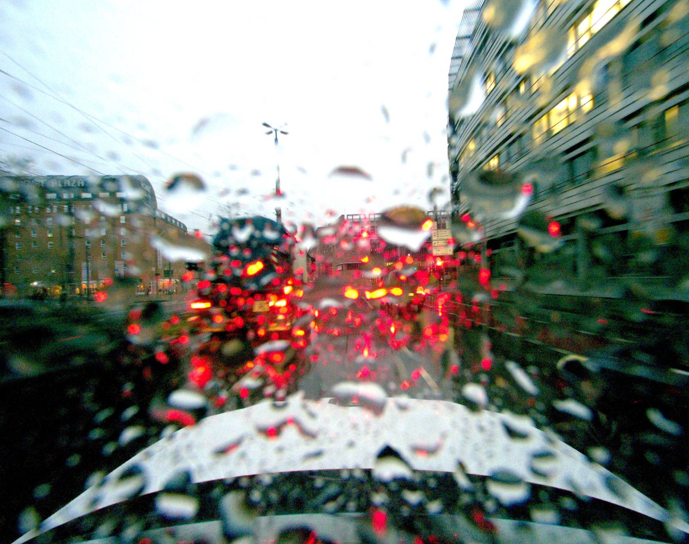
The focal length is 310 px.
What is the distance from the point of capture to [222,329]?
846 centimetres

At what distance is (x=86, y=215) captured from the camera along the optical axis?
7376 centimetres

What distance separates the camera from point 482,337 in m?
33.3

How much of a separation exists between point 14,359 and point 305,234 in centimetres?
738

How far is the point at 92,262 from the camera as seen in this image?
7379cm

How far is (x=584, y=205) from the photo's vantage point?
37.1 ft

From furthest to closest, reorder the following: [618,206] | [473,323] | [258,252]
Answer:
[473,323], [618,206], [258,252]

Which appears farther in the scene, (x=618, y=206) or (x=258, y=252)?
(x=618, y=206)

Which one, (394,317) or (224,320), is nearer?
(224,320)

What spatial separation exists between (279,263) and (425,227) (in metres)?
28.8

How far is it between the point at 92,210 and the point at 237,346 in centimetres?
8739

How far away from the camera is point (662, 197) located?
33.9 feet

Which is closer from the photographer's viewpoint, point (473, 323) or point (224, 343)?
point (224, 343)

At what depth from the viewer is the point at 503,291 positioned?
79.0 ft

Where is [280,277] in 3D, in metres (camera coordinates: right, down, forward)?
(-1.92, 0.18, 9.40)

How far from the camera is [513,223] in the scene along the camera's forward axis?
71.0 feet

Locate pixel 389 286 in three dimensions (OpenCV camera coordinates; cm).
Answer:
(209, 65, 1454)

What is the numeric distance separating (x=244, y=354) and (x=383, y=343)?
7592mm

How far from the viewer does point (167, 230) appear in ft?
54.8

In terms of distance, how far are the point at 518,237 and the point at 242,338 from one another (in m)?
20.6

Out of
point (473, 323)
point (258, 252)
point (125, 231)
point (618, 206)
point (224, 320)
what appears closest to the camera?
point (224, 320)

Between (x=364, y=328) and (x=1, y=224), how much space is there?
38871 millimetres

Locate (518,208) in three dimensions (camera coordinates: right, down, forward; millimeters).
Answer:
(11882, -4310, 21338)
